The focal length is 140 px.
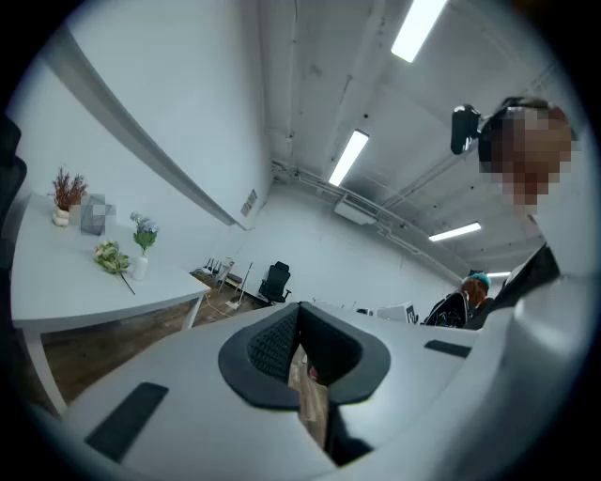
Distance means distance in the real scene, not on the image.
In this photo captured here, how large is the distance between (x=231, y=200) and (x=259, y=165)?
2.945ft

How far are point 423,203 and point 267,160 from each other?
333.6 cm

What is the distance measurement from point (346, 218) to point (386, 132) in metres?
2.25

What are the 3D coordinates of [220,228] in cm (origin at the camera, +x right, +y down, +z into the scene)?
(-141.1, -13.2, 238.3)

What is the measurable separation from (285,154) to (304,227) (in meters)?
1.71

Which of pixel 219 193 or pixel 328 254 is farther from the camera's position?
pixel 328 254

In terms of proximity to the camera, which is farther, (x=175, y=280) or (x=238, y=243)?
(x=238, y=243)

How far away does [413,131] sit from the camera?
132.5 cm

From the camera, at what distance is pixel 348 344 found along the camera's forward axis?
0.06 metres

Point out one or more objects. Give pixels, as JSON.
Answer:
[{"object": "vase", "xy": [140, 267]}]

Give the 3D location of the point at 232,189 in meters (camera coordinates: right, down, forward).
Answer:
(-1.001, -0.715, 1.996)

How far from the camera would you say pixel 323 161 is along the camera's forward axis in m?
2.57

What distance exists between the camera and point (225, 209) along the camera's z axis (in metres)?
2.07

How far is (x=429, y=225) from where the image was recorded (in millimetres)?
2763

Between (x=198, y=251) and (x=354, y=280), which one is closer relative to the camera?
(x=198, y=251)

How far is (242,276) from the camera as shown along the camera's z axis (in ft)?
10.02

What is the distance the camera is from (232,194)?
6.751 feet

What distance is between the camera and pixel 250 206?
2862 millimetres
